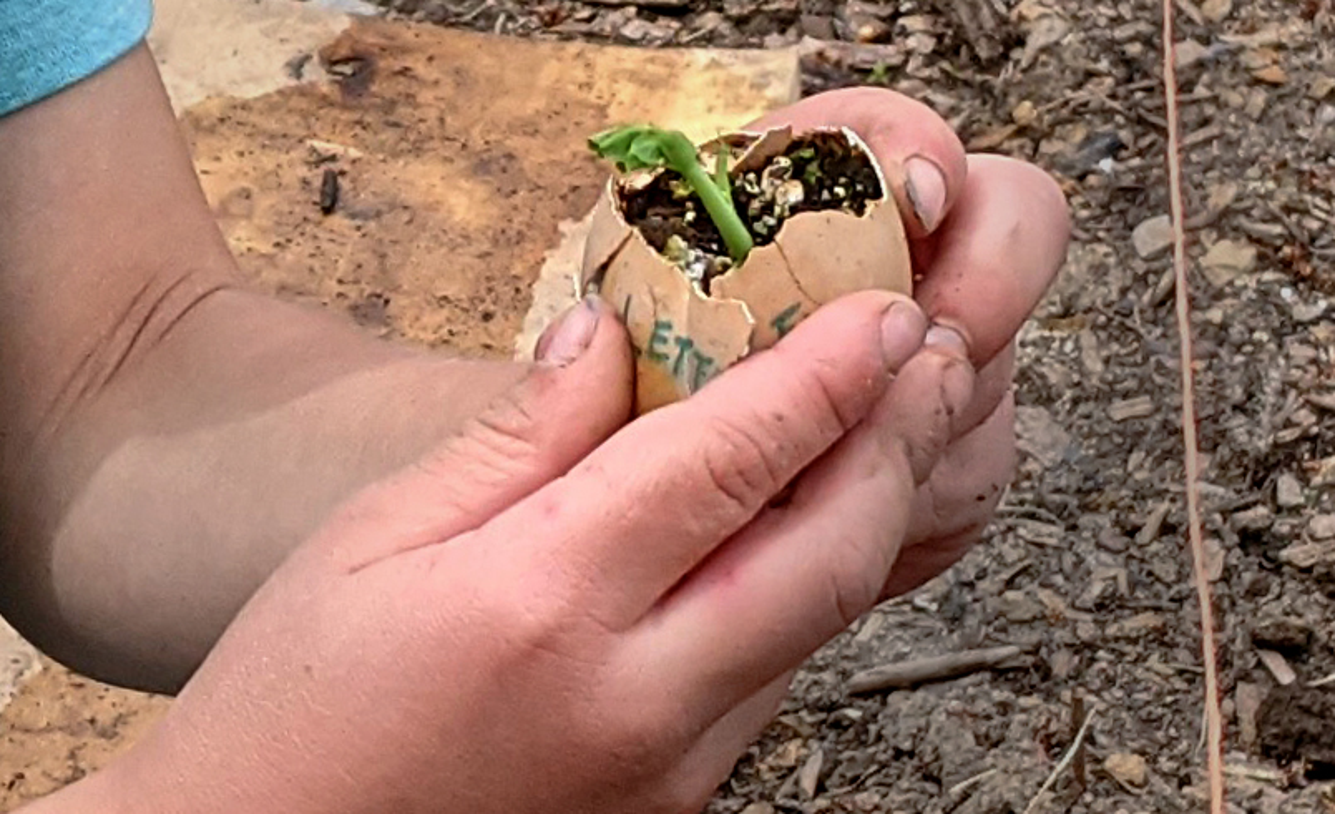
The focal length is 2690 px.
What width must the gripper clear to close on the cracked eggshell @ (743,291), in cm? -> 4.2 cm
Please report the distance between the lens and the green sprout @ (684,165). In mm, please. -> 382 mm
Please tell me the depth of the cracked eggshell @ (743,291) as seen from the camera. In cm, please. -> 38.0 cm
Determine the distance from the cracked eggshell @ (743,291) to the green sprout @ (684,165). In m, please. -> 0.020 m
